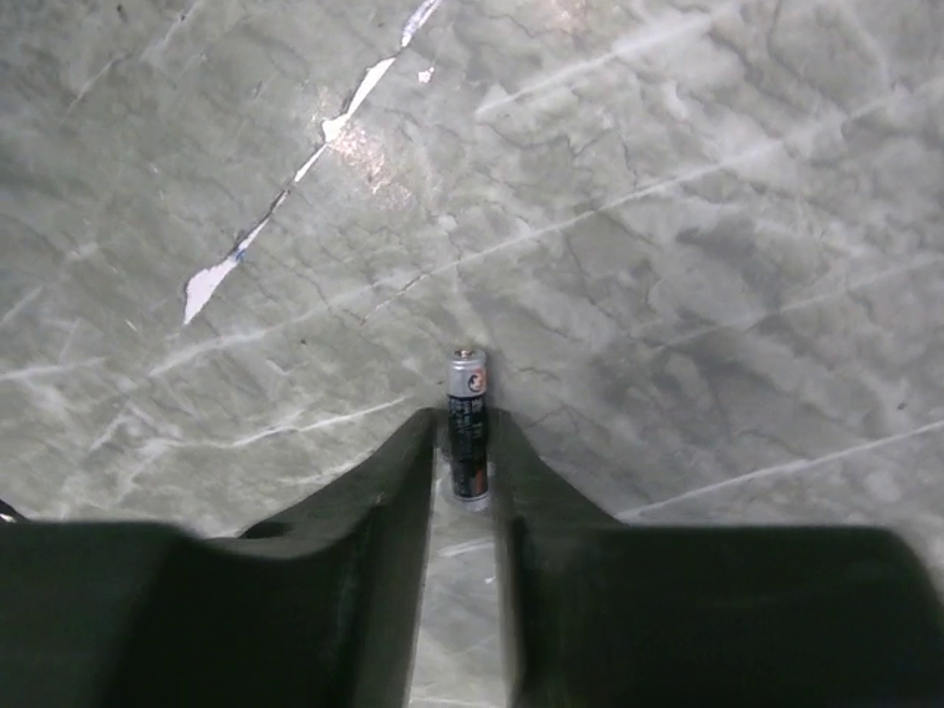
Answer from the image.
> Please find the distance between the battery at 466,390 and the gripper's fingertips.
It's 1 cm.
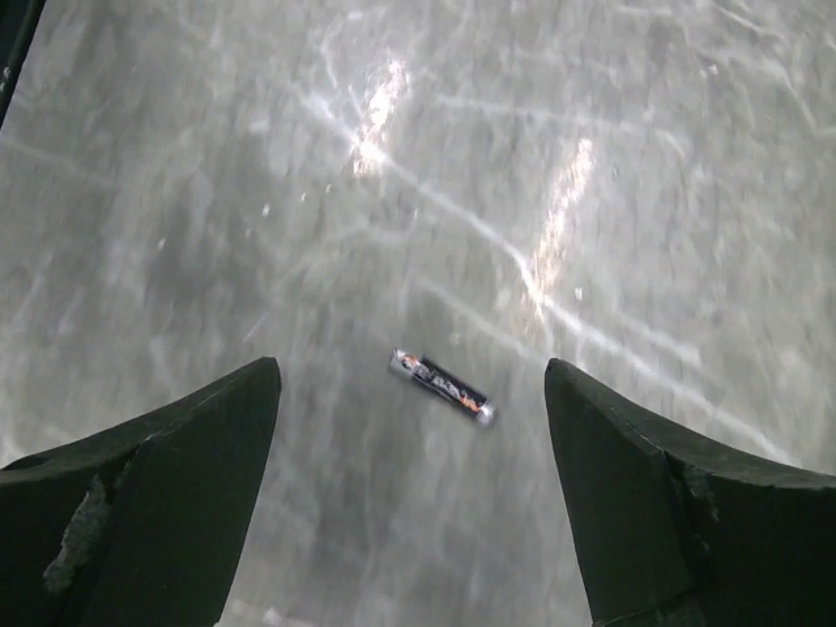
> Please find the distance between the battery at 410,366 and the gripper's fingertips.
It's 5 cm.
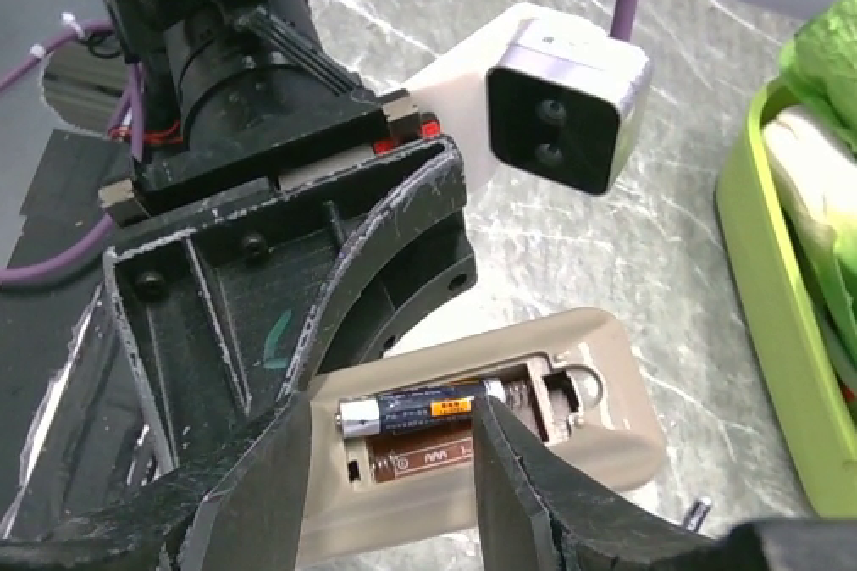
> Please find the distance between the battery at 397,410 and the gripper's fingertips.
It's 2 cm.
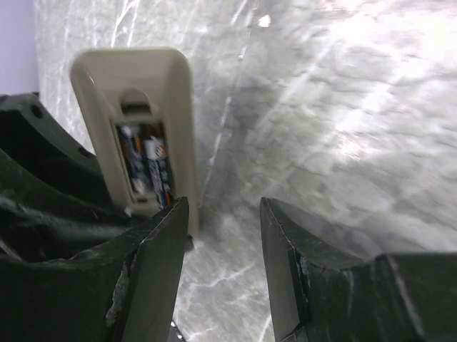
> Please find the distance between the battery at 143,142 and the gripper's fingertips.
It's 5 cm.
